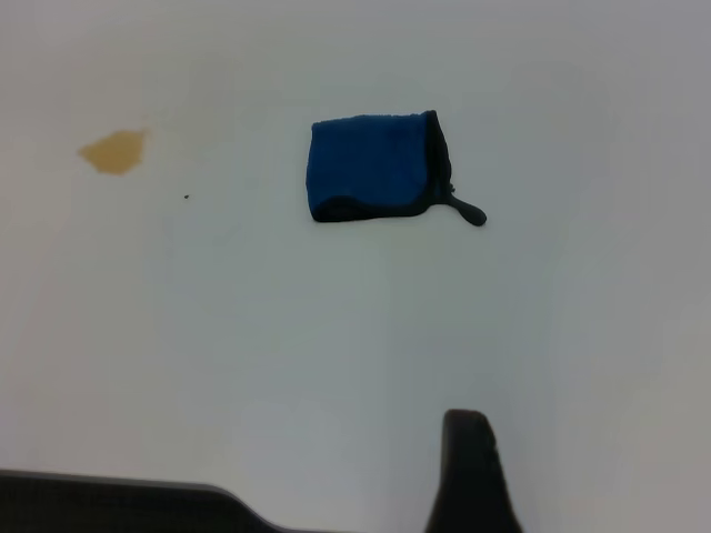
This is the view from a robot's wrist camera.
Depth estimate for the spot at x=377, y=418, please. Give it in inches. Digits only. 19.3
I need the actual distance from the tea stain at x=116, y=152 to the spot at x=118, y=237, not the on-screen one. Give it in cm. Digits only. 9.6
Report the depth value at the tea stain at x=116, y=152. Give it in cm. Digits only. 62.9
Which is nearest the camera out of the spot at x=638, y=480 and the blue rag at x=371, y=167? spot at x=638, y=480
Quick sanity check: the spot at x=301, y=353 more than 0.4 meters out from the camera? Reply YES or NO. YES.
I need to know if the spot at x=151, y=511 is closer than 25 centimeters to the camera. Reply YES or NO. NO.
